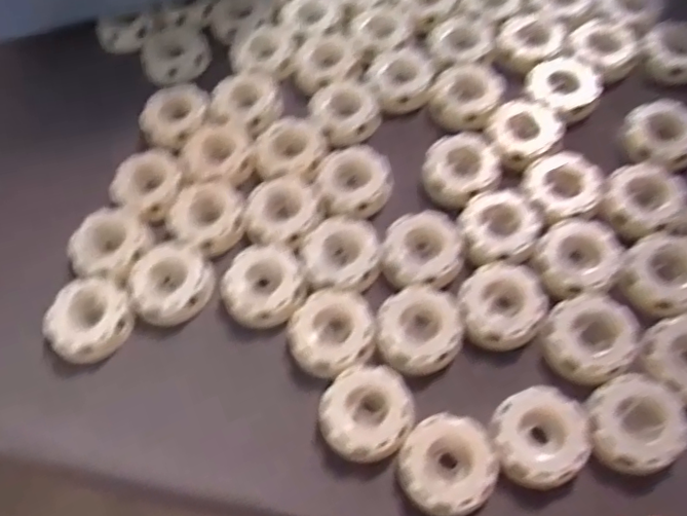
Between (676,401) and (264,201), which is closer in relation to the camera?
(676,401)

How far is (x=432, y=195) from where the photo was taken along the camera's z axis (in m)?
0.563

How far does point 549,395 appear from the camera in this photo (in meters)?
0.456

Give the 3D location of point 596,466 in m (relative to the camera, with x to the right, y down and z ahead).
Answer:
(0.181, 0.149, 0.445)

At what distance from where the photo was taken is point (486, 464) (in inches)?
17.18

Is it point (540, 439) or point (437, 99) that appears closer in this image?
point (540, 439)

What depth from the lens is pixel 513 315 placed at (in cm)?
49.2

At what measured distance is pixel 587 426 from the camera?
444mm

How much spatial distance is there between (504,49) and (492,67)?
0.032m

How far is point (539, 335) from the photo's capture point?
48.6cm

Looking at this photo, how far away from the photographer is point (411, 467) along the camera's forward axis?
43.3cm

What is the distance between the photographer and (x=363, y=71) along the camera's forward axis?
2.060 feet

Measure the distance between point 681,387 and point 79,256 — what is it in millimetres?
493

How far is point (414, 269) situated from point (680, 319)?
20.9 cm

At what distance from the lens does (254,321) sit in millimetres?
504

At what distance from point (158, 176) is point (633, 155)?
45.2 centimetres

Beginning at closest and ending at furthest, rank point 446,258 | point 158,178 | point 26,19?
point 446,258, point 158,178, point 26,19

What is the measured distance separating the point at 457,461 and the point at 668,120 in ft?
1.283

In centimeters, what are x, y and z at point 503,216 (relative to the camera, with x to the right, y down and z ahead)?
(13.7, -3.6, 53.0)

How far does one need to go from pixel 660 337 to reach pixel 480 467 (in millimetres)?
180

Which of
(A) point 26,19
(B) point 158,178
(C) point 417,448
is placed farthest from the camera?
(A) point 26,19

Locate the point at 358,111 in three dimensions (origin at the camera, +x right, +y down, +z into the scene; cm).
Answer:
(1.5, -14.0, 59.3)
